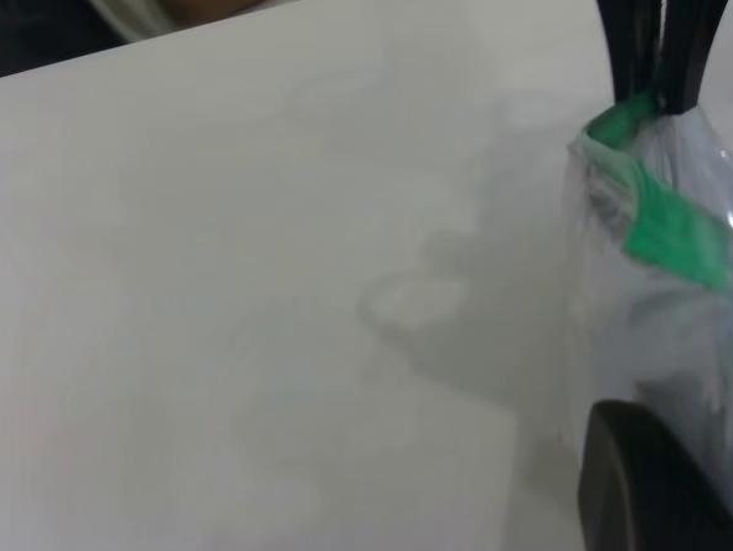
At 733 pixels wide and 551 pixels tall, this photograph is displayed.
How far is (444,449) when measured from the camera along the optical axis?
323mm

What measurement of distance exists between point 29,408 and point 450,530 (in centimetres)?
21.0

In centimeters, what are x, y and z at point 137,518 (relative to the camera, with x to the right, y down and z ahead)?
(-9.6, 10.1, 31.8)

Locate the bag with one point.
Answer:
(615, 122)

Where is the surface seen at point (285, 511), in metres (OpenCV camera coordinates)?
(-0.033, 0.097, 0.312)

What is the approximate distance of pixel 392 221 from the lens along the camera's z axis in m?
0.430

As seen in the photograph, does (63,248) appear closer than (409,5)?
Yes

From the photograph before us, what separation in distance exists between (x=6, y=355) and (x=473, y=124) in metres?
0.301

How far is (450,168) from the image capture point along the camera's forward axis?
457mm

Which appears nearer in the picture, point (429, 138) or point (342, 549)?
point (342, 549)

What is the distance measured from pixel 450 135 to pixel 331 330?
168mm

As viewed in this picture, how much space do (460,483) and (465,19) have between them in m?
0.387

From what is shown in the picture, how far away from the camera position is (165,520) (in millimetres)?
315

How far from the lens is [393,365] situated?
35.9cm

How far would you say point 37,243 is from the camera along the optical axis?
1.490ft

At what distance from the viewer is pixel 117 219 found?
46.3 centimetres

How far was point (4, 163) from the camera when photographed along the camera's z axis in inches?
20.50

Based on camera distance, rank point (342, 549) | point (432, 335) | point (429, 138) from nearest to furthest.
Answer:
point (342, 549) → point (432, 335) → point (429, 138)
